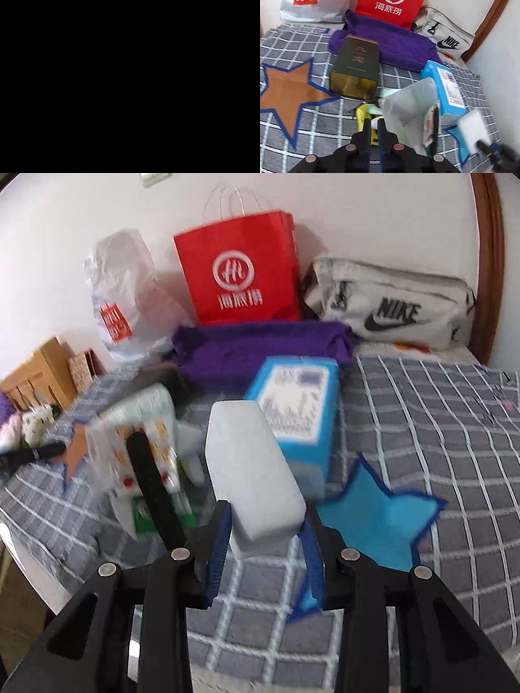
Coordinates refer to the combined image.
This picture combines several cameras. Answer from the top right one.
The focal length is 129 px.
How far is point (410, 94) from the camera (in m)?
0.16
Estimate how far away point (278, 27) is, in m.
0.29
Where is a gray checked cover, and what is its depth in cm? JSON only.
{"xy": [271, 142], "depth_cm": 14.1}
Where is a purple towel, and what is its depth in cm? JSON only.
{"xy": [396, 47], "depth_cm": 39.3}
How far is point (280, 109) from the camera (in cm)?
17.8
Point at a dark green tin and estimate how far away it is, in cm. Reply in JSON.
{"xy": [356, 63], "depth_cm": 21.0}
